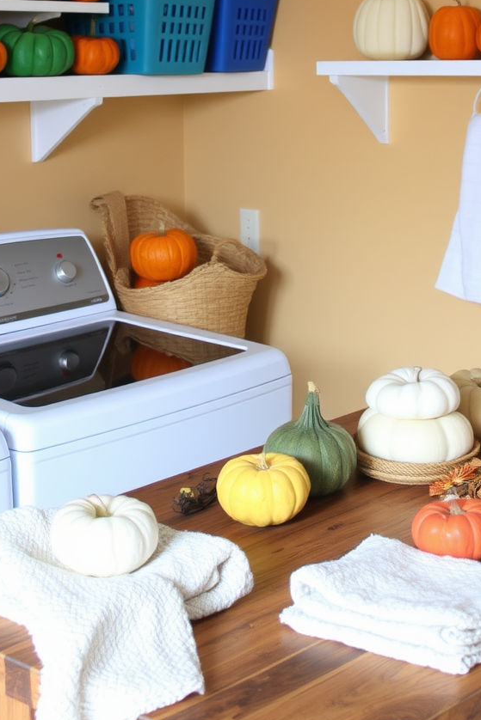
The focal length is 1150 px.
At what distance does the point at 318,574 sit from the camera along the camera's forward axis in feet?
4.25

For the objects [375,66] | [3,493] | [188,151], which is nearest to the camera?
[3,493]

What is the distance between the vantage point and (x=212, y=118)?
3239 millimetres

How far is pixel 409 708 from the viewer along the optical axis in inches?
44.2

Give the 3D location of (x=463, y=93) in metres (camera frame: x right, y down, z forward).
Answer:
(0.53, -0.64, 2.71)

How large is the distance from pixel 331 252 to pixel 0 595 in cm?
194

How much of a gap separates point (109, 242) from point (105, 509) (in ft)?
5.38

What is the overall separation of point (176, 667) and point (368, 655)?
205 millimetres

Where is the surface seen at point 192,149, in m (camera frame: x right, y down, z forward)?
(-0.14, -0.61, 3.31)

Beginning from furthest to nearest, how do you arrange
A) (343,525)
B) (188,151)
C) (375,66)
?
1. (188,151)
2. (375,66)
3. (343,525)

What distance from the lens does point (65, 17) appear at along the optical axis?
2.74 metres

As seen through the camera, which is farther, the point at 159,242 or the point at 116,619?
the point at 159,242

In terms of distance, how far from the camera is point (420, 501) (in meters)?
1.63

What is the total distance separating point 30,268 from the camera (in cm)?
270

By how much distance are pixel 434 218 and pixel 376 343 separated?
14.9 inches

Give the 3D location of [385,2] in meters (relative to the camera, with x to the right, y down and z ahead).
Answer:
(0.34, -0.83, 2.63)

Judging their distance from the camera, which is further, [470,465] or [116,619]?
[470,465]

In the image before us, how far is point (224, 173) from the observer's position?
3.25 metres

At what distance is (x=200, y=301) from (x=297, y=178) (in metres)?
0.53

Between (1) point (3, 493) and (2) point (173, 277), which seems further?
(2) point (173, 277)

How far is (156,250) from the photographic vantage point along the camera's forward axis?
2811mm

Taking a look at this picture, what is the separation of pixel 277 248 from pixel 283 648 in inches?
80.7

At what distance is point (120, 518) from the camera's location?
1310 millimetres
